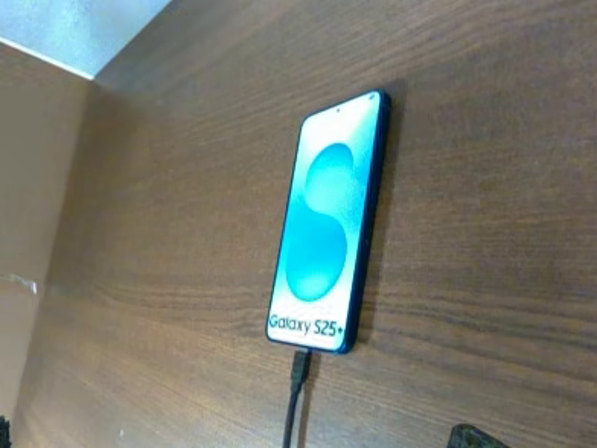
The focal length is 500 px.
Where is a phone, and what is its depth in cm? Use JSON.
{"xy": [332, 198], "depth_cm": 30.8}
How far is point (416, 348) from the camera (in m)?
0.25
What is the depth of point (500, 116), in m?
0.24
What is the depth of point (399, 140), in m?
0.28
